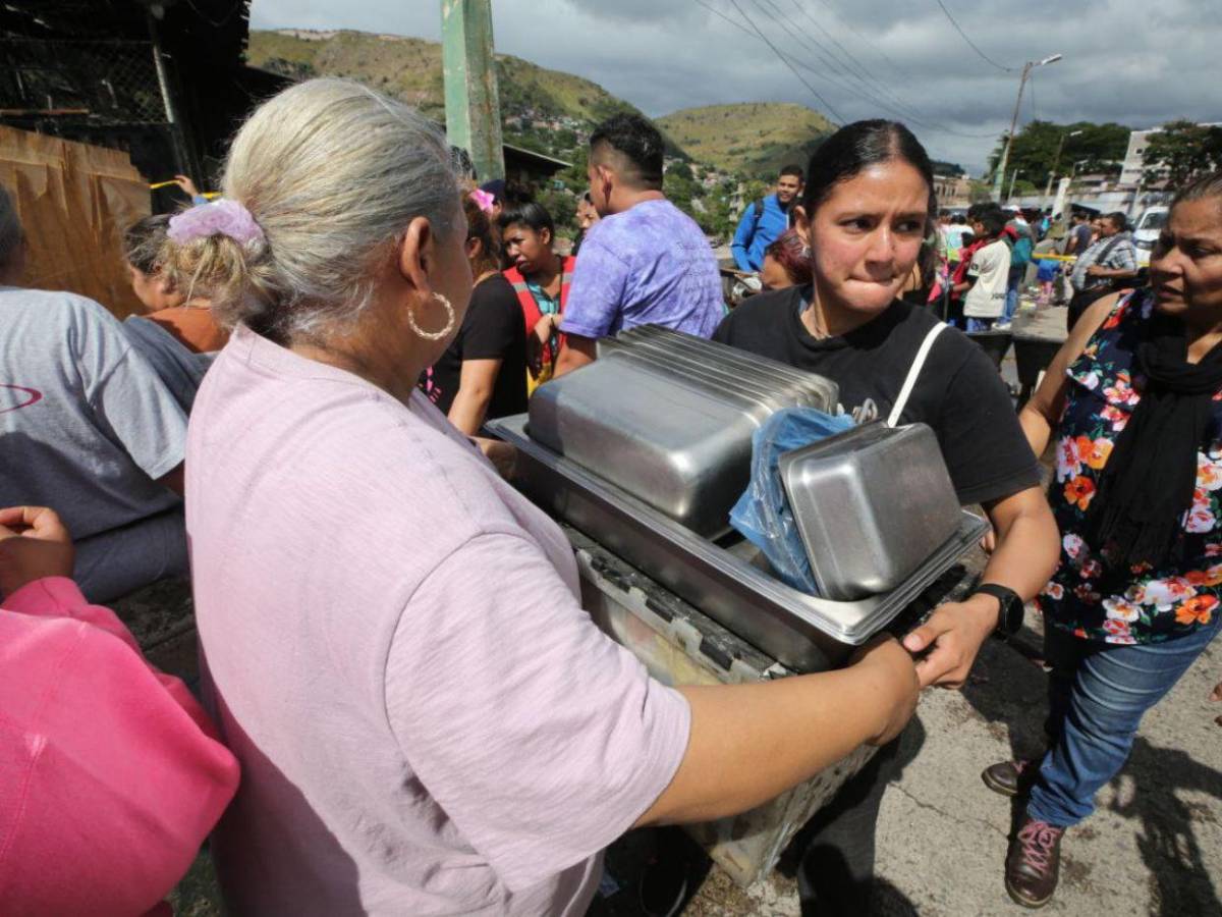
Input: Would you say the brown ankle boot near <1034, 863> is wider than 23 centimetres?
Output: No
Input: What distance separates the pink hair scrunchie near <214, 222> from the camera?
Output: 69.7 centimetres
Input: Quick one: the brown ankle boot near <1034, 863> or the blue plastic bag near <771, 495>, which is farther out from the camera?
Output: The brown ankle boot
